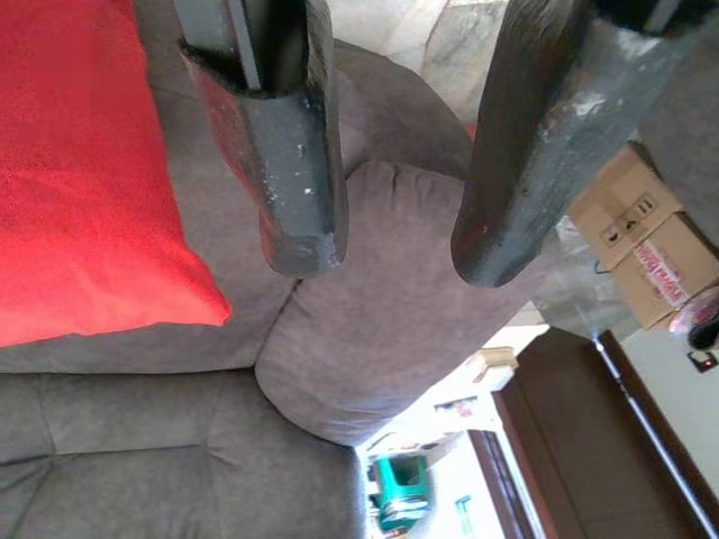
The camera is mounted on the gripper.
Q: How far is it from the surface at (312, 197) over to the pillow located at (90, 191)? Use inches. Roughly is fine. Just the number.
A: 11
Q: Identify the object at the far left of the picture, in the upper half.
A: It is a bright red cushion.
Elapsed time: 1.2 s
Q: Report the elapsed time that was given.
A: 1.2 s
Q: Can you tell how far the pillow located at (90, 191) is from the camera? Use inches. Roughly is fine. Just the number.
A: 11
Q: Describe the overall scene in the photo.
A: A gripper with two dark fingers hangs over a grey-brown upholstered sofa with a bright red cushion on the left. The view is tilted, with cardboard boxes on the right and a bright area with a green object at the bottom. A dark brown panel, possibly a door, fills the lower right.
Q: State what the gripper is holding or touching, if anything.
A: Nothing; it is open and empty.
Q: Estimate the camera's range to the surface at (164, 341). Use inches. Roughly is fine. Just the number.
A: 26
